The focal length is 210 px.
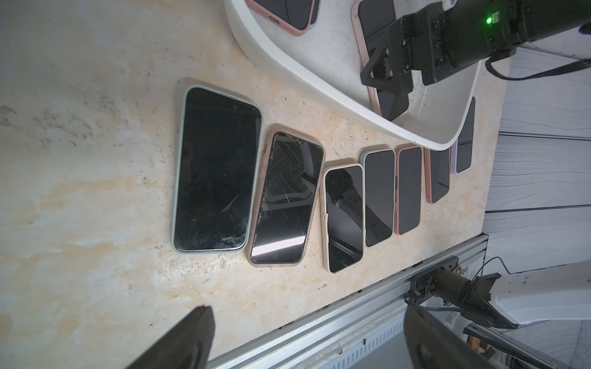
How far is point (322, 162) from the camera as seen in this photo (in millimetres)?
270

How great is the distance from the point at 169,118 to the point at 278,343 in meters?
0.29

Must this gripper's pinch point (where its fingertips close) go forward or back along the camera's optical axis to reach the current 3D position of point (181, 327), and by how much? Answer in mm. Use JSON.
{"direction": "back", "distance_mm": 18}

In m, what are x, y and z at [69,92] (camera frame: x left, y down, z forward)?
(0.170, -0.070, 0.151)

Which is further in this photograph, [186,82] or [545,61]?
[545,61]

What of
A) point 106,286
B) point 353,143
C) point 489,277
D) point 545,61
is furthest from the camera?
point 545,61

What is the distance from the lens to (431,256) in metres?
0.48

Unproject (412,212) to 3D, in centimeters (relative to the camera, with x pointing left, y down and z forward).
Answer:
(-21.3, 3.4, 39.6)

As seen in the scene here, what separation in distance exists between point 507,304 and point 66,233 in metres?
0.59

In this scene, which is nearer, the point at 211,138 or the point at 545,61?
the point at 211,138

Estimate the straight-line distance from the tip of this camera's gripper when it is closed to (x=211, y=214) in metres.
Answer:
0.15

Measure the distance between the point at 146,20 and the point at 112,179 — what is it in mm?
124

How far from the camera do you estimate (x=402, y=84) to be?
0.730 feet

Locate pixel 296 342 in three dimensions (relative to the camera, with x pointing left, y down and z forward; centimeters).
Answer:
(0.8, 20.0, 29.8)

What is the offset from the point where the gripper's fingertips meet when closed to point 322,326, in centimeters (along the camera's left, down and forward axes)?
(-3.2, 14.3, 22.8)

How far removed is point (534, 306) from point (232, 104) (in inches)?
20.45

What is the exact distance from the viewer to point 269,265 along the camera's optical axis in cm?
25.3

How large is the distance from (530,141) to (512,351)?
1.788 feet

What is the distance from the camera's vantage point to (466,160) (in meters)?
0.47

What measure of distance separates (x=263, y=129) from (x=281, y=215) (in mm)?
96

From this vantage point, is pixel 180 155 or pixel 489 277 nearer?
pixel 180 155

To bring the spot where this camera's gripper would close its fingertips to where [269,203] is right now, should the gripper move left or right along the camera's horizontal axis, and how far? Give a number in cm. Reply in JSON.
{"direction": "left", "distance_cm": 3.8}

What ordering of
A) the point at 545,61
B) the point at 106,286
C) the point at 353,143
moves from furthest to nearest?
1. the point at 545,61
2. the point at 353,143
3. the point at 106,286

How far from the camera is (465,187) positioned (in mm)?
514

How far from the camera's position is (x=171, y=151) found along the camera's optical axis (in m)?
0.19

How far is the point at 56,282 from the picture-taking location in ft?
0.54

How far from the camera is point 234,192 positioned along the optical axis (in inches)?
8.65
